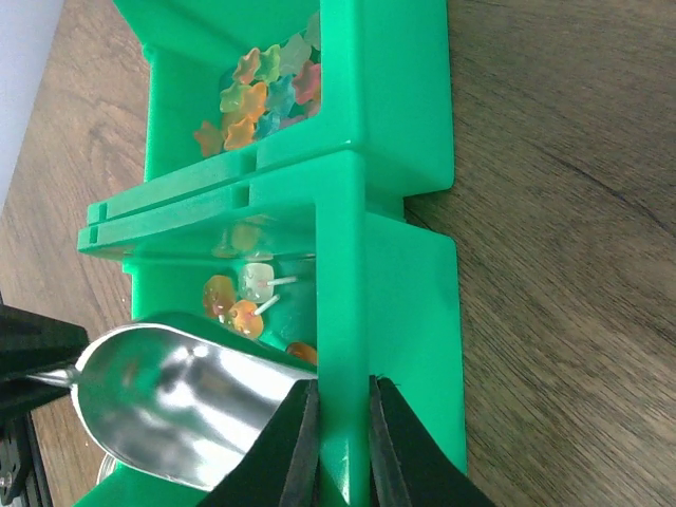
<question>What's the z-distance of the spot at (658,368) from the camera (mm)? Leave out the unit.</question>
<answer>113</answer>
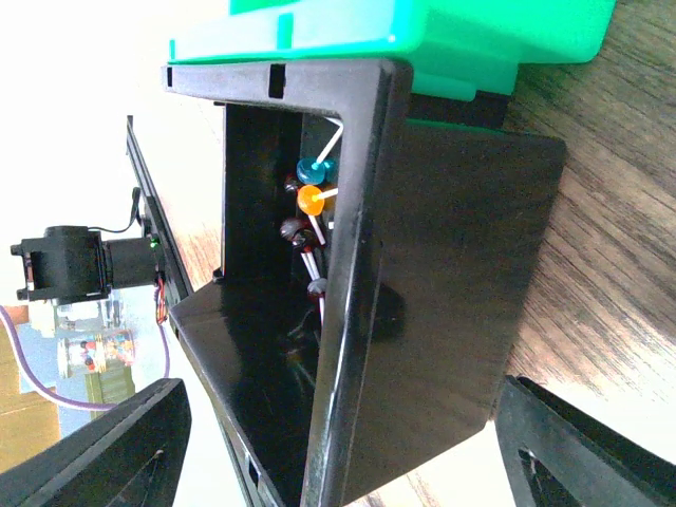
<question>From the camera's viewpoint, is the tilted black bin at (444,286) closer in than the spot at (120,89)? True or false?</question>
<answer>True.</answer>
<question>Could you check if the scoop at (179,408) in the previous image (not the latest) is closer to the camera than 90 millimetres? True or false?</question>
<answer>False.</answer>
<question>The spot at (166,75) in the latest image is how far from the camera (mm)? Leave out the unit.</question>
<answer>157</answer>
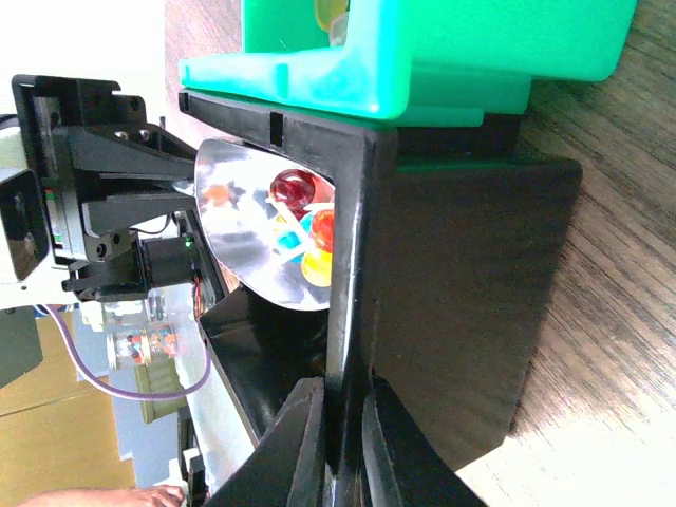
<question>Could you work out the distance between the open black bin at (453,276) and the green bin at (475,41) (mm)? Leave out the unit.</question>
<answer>47</answer>
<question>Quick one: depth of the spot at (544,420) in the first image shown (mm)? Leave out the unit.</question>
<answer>129</answer>
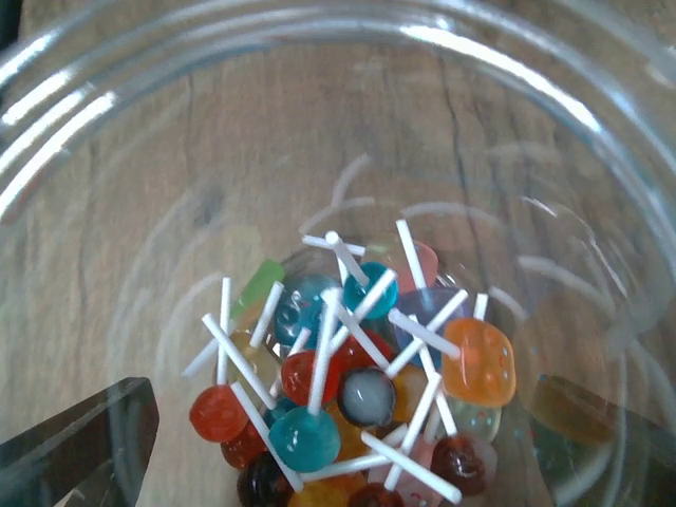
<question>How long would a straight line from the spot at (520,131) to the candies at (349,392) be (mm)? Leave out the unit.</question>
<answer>105</answer>
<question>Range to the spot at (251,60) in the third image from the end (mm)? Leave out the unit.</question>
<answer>104</answer>
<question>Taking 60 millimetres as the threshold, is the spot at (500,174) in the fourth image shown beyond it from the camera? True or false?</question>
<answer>True.</answer>
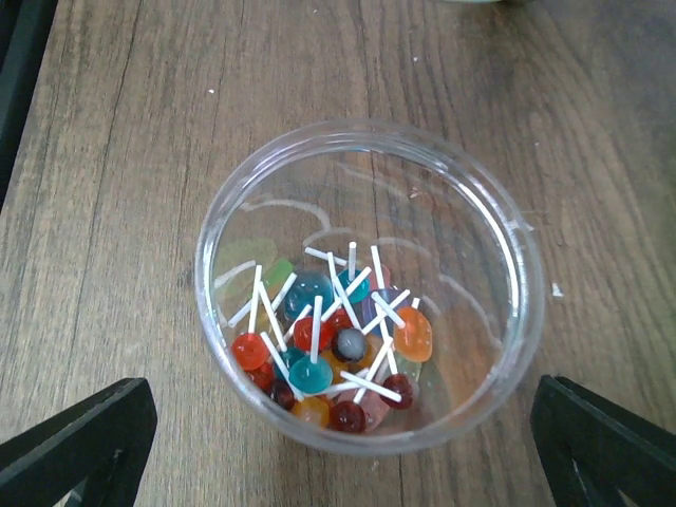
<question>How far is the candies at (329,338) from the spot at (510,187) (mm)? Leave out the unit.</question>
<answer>144</answer>
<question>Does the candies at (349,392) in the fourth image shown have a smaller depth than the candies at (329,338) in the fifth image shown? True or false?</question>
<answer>True.</answer>
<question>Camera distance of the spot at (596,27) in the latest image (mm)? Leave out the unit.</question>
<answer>299</answer>
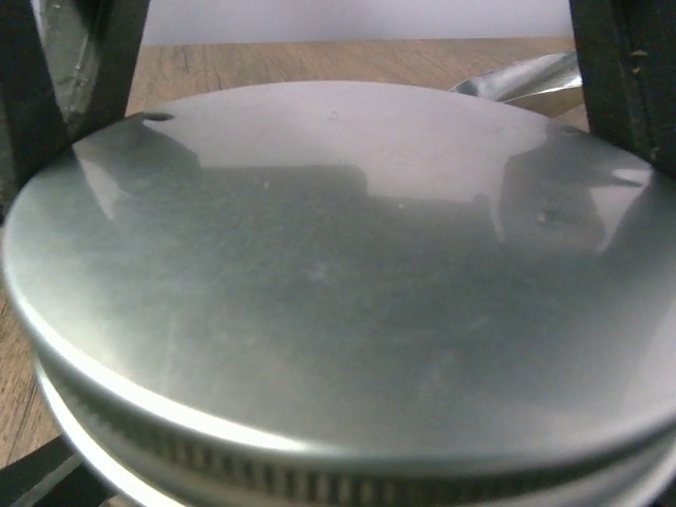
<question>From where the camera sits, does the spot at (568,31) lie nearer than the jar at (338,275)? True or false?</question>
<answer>False.</answer>
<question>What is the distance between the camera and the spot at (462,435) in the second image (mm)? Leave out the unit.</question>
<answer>136</answer>
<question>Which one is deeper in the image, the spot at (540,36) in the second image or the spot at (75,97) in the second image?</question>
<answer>spot at (75,97) in the second image</answer>
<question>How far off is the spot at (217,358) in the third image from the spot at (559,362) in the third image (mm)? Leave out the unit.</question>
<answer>135</answer>
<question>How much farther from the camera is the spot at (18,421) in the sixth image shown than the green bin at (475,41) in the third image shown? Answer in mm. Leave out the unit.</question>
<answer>57</answer>
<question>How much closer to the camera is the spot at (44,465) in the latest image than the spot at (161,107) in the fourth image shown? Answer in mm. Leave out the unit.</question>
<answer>107</answer>
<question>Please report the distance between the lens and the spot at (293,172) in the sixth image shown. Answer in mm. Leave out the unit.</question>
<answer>62</answer>
